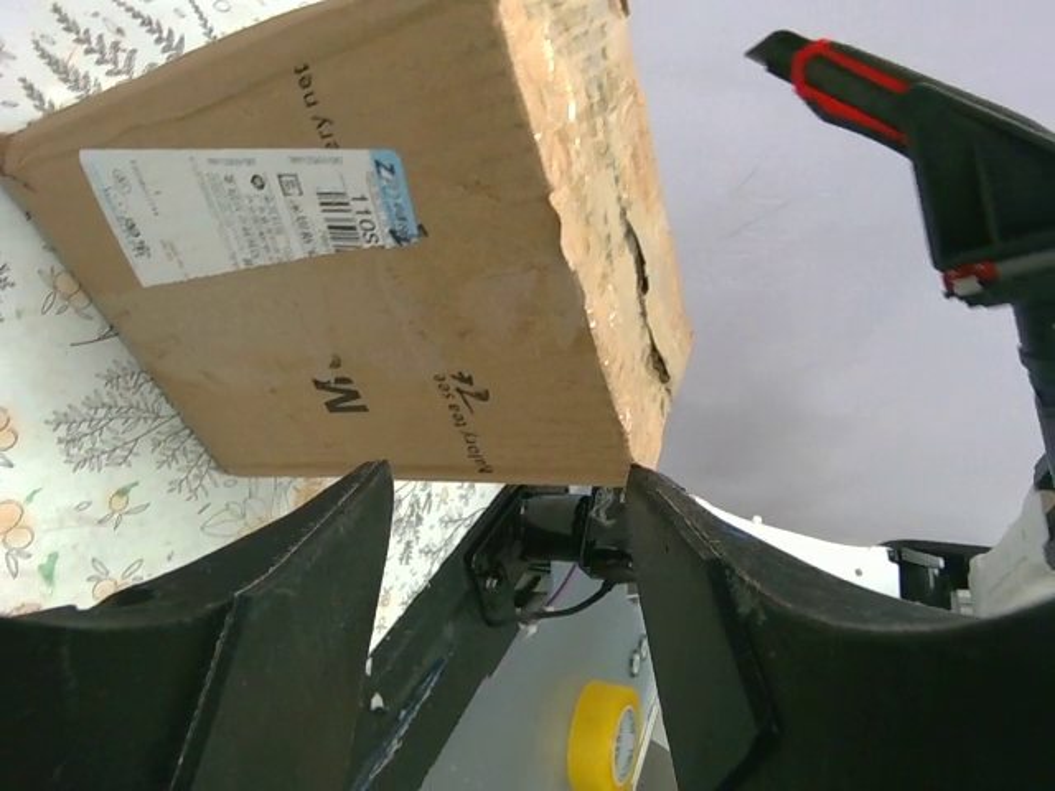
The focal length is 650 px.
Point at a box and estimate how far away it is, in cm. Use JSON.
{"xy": [368, 226], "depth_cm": 19.4}
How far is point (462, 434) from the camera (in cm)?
23.9
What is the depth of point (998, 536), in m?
0.716
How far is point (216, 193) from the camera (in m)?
0.208
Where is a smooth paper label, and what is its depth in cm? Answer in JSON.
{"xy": [200, 213], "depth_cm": 21.6}
